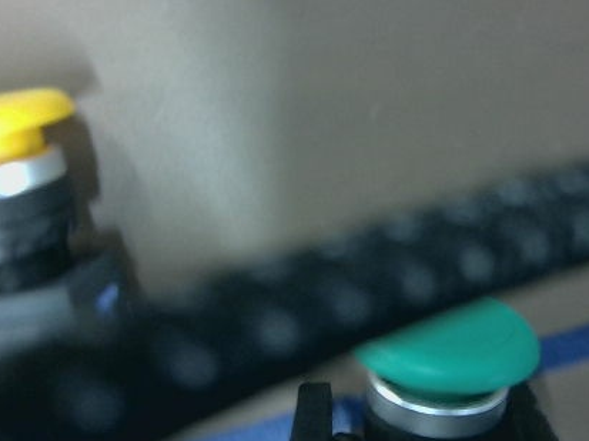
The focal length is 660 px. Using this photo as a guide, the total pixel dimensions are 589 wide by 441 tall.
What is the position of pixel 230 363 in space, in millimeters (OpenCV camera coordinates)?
(-14, 31, 148)

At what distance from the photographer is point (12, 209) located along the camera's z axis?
5.38 inches

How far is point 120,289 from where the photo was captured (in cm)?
16.5

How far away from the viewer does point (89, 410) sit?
0.451 ft

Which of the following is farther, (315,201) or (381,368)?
(315,201)

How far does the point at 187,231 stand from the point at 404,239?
0.174 ft

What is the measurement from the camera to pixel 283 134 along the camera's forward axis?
0.158 m

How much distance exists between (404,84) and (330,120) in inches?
0.76

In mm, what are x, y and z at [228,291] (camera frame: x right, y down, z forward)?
(-15, 17, 162)

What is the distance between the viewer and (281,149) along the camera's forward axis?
0.520 ft

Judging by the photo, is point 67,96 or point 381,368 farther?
point 67,96

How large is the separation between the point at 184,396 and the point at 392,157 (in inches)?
2.79

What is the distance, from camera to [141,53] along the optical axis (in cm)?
15.5

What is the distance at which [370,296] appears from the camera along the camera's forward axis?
0.150 metres

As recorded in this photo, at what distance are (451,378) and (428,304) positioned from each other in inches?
0.90

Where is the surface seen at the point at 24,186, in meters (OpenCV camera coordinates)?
(-0.053, -0.007, 0.137)

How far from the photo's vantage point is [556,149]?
153mm

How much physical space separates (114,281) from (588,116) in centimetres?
11.8

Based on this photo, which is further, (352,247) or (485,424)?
(352,247)

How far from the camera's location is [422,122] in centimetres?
15.4
